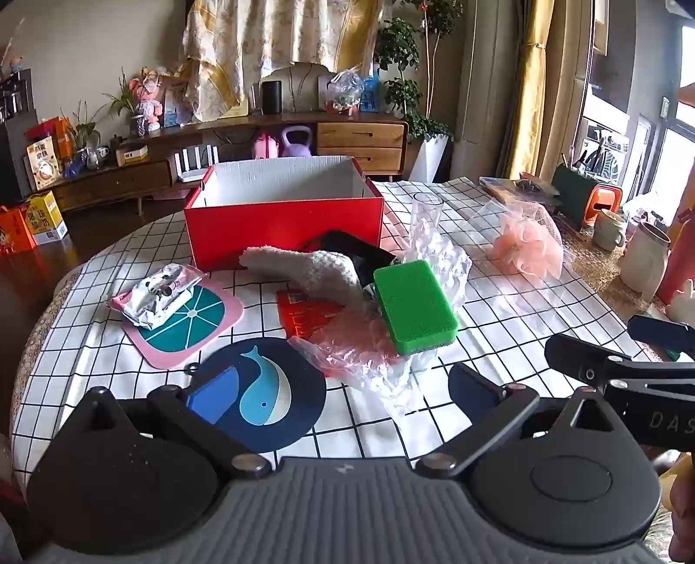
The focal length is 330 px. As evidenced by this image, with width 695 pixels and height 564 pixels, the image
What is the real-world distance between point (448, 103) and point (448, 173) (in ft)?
1.694

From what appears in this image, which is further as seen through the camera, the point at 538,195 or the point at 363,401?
the point at 538,195

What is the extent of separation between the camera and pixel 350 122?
161.3 centimetres

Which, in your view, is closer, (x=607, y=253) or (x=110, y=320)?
(x=110, y=320)

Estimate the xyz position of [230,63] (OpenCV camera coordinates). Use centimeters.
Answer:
(-63.9, -126.8, 142.1)

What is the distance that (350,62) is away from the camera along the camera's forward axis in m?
1.565

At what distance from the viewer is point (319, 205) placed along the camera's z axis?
16.66 inches

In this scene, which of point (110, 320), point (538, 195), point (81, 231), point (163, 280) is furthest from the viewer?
point (81, 231)

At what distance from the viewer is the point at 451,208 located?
0.679m

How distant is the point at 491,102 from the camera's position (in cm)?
155.3

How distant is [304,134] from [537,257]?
5.071ft

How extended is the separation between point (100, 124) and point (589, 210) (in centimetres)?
253.5

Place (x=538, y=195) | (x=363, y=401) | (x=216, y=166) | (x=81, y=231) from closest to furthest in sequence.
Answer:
1. (x=363, y=401)
2. (x=216, y=166)
3. (x=538, y=195)
4. (x=81, y=231)

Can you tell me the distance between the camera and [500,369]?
1.118 ft

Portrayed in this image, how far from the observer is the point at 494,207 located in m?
0.669

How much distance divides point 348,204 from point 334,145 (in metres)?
1.416

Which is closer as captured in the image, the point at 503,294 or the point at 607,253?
the point at 503,294

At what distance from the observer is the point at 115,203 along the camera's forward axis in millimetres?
1784

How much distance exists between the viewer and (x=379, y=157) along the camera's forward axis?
69.39 inches

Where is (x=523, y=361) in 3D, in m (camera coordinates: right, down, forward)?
(0.220, 0.089, 0.351)

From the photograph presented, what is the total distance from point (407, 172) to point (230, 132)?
114.6 centimetres

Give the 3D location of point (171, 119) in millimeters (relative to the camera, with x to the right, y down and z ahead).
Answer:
(-1056, -1035, 1592)

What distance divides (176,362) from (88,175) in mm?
1852
